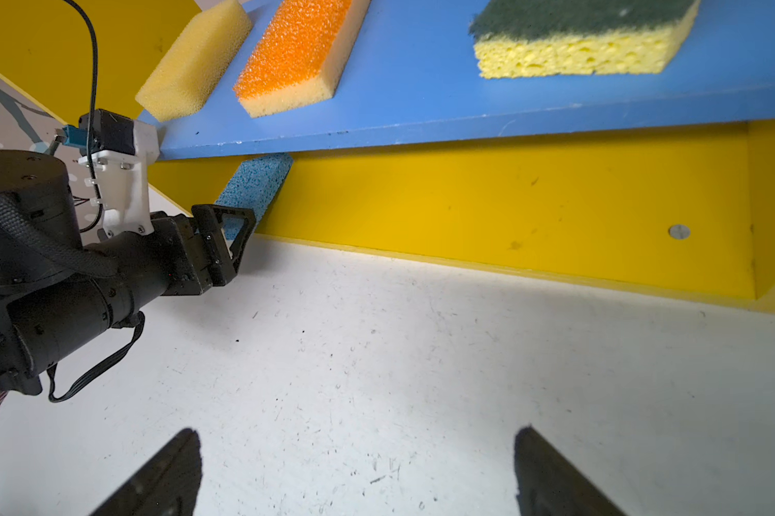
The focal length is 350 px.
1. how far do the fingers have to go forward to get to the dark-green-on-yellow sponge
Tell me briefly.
Close to 7.5 centimeters.
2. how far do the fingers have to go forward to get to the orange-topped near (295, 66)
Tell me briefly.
Close to 16.4 centimeters.
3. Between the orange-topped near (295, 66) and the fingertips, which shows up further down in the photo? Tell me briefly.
The fingertips are further down in the photo.
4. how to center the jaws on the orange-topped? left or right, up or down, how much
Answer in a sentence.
Move 3.8 centimeters to the left and 8.6 centimeters up to align with the orange-topped.
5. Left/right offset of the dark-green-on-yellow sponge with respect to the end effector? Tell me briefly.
From here, 7.7 centimeters to the right.
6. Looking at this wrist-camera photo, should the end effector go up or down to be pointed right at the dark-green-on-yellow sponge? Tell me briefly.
Up.
